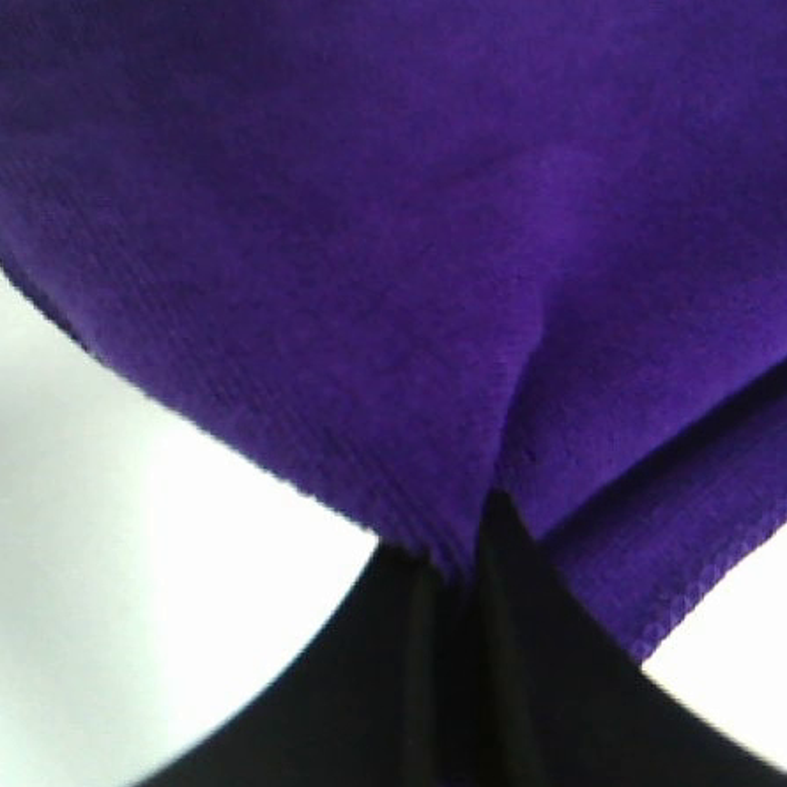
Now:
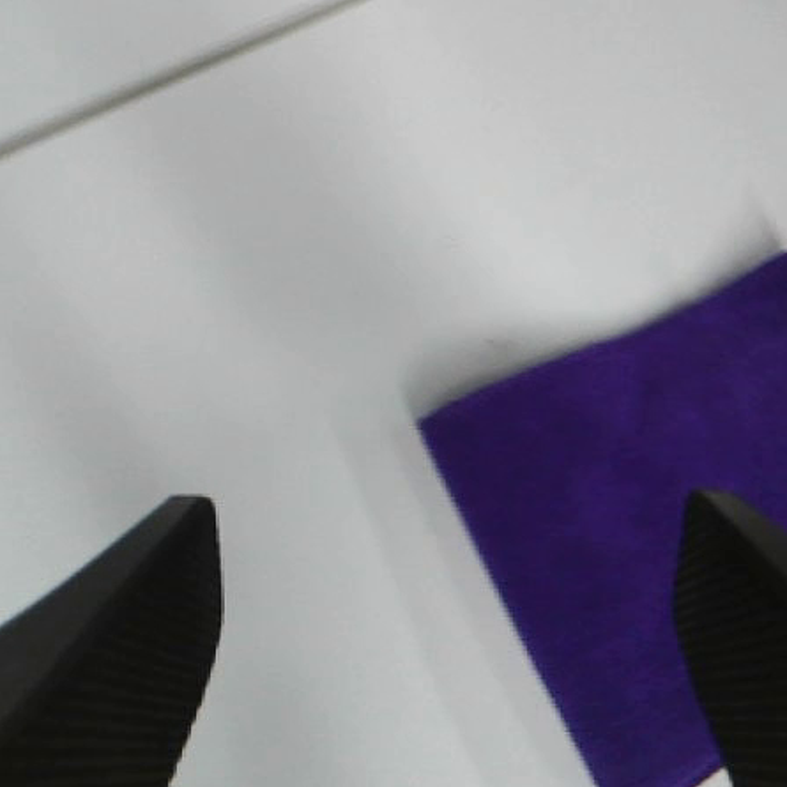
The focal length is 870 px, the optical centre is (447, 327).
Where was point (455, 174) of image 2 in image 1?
out of view
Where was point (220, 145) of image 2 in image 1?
out of view
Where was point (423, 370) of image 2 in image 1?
out of view
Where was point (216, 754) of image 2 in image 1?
out of view
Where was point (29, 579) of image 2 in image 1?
out of view
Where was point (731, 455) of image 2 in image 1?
out of view
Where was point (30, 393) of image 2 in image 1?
out of view
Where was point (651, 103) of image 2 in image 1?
out of view
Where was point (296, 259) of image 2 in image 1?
out of view
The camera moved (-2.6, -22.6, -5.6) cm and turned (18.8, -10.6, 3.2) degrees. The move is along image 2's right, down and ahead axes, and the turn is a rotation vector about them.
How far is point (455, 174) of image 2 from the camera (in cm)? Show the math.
In image 1: out of view, so can't triangulate
Depth ≈ 31.9 cm
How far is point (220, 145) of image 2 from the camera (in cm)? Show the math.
In image 1: out of view, so can't triangulate
Depth ≈ 30.8 cm
